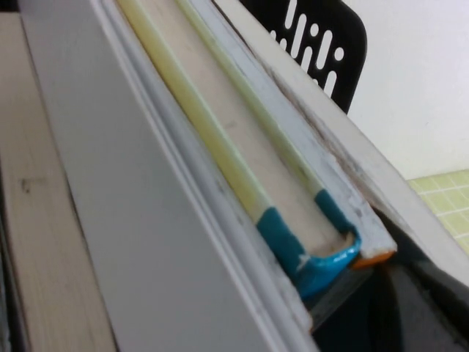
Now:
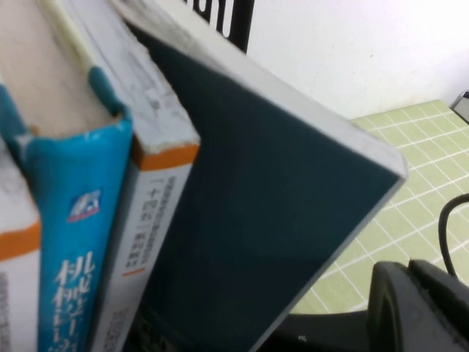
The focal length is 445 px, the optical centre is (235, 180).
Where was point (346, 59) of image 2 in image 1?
[411, 121]
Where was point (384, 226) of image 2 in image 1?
hidden
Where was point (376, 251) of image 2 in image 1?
hidden
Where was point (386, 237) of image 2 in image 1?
hidden
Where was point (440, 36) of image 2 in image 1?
out of view
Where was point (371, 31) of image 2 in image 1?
[437, 97]
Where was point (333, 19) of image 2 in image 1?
[405, 85]
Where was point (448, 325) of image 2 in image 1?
on the gripper
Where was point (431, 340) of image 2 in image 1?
on the gripper
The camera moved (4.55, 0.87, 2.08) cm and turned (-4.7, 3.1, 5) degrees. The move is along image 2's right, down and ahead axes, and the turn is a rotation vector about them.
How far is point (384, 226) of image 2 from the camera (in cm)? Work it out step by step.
Match in image 1: hidden, so can't triangulate
Estimated depth ≈ 55.9 cm
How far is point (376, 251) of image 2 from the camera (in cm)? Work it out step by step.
Match in image 1: hidden, so can't triangulate
Estimated depth ≈ 52.2 cm
